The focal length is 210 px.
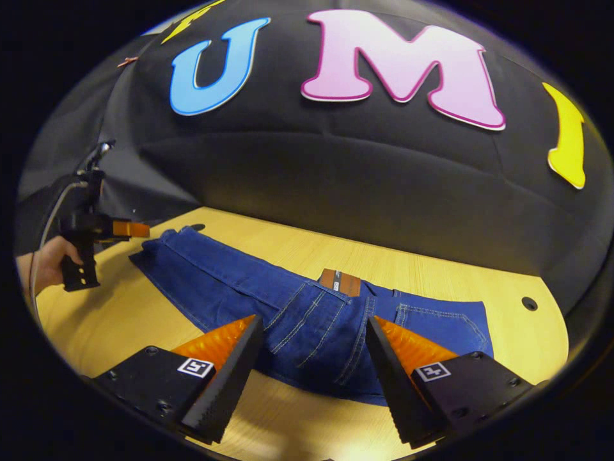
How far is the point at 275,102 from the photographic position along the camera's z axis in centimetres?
32.5

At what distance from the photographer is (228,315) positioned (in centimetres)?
25.2

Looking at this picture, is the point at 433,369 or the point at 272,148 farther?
the point at 272,148

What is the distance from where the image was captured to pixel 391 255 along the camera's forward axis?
43.5cm

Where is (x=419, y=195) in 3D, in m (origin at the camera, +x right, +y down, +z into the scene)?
(0.219, -0.078, 0.350)

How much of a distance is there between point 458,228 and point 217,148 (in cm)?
60.3

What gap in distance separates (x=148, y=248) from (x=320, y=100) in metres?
0.513

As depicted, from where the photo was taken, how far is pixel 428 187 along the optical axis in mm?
330

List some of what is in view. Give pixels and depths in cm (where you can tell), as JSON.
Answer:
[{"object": "cuffs", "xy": [165, 246], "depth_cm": 39.4}, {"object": "jeans", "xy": [258, 294], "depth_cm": 29.6}, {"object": "waist", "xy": [341, 283]}, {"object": "back pocket", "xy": [440, 323]}, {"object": "worktop", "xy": [476, 282], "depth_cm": 32.4}]

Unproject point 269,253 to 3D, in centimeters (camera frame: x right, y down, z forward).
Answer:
(-8.0, 5.6, 42.7)

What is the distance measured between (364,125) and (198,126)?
410mm

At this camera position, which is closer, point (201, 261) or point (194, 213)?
point (201, 261)

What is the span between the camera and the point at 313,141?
35.9 cm

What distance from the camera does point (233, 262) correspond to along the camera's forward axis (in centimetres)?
37.1

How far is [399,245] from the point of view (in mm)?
449

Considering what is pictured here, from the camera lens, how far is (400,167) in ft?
1.086

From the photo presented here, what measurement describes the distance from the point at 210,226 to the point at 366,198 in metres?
0.422
